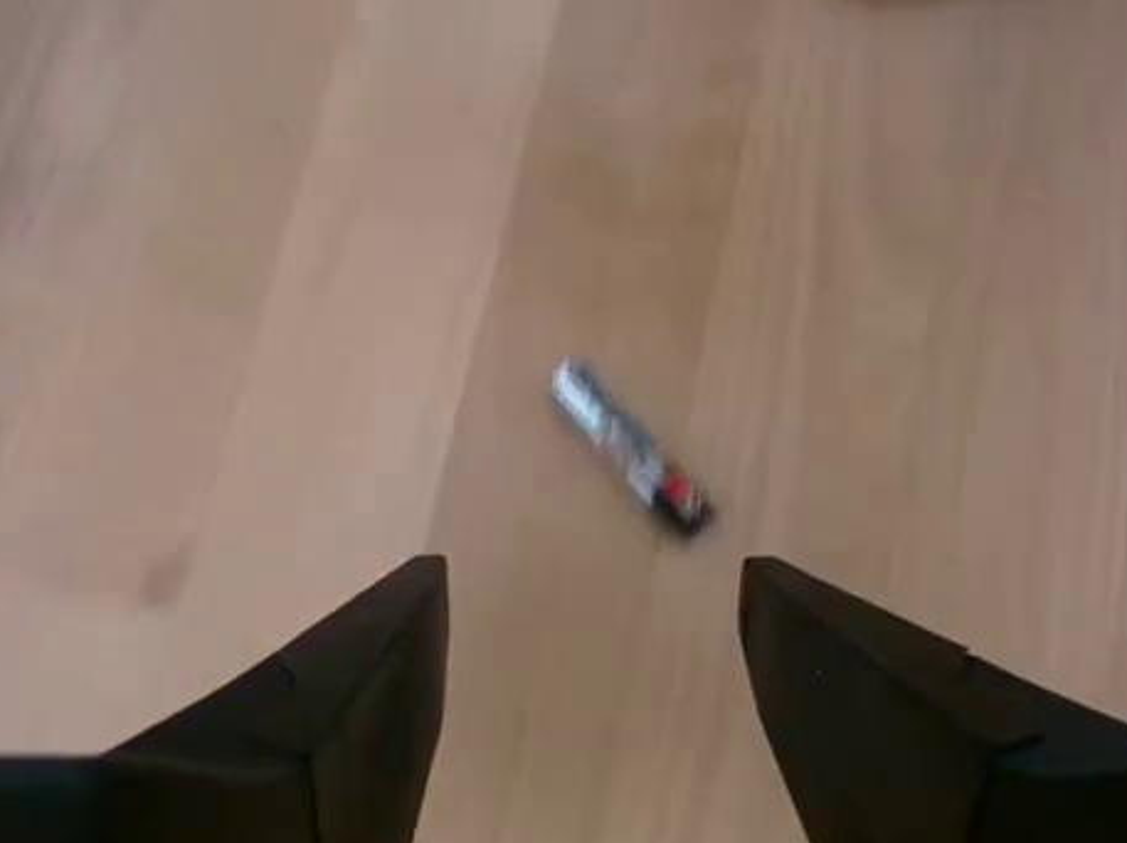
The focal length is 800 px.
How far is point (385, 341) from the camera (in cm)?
17.0
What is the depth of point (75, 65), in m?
0.18
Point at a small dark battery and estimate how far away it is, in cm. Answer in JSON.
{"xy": [662, 484], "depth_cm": 16.3}
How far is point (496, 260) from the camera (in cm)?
17.2
